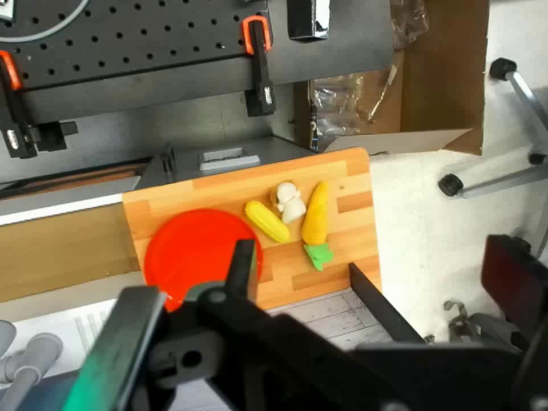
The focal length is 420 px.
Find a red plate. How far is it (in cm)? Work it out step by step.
Pixel: (190, 250)
Edges: (144, 275), (253, 232)
Span in the image = √((253 - 144)² + (275 - 232)²) = 117 px
Real span ≈ 18.0 cm
Distance from the camera = focal length · real span / span in the image = 420 · 18.0 / 117 = 64.6 cm
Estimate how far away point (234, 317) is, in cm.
10.3
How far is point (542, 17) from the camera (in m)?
1.328
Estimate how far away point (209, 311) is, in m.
0.107
